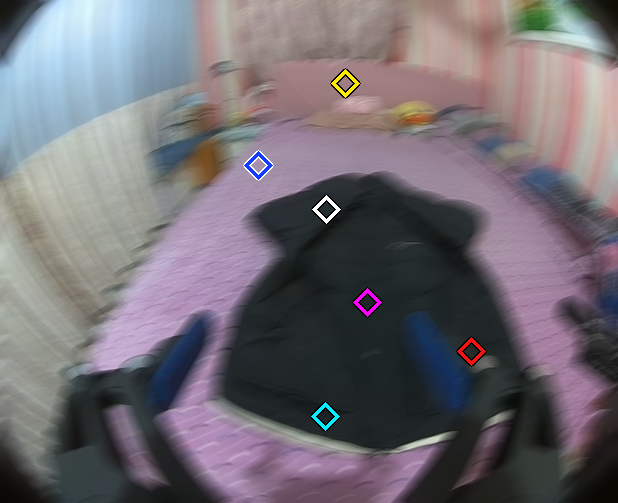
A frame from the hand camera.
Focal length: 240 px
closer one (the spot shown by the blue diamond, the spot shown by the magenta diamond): The spot shown by the magenta diamond.
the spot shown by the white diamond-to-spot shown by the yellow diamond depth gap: 37.3 in.
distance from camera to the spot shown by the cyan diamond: 10.8 in.
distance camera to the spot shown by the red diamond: 12.5 in.
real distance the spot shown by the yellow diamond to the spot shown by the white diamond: 61.6 in.
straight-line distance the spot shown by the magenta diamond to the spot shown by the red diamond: 8.6 in.
